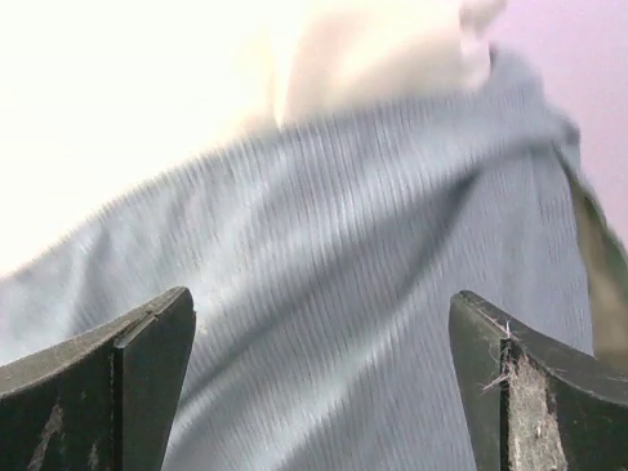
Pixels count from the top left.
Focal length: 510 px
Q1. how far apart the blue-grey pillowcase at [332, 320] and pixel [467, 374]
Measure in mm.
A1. 59 mm

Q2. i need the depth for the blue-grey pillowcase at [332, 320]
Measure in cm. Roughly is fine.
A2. 18 cm

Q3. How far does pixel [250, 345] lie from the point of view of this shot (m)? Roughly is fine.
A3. 0.18 m

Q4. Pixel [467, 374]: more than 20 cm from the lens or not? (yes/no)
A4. no

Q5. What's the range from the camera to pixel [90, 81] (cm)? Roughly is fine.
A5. 20 cm

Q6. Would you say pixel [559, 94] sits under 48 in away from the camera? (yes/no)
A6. yes

